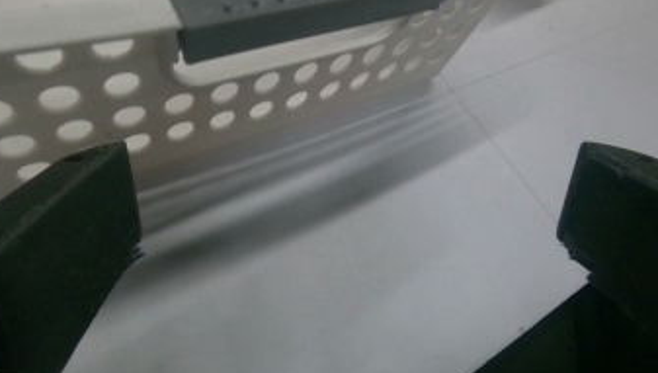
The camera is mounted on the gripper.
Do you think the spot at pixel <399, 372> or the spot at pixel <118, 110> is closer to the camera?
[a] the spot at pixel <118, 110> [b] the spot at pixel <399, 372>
a
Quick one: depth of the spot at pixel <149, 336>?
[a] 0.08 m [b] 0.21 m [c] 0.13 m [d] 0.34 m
c
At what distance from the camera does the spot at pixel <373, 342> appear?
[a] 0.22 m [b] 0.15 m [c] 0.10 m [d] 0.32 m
b
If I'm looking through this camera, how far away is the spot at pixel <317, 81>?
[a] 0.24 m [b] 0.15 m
b
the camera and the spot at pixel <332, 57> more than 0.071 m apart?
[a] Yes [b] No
a
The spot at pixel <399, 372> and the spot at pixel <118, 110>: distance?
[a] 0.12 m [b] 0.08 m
a
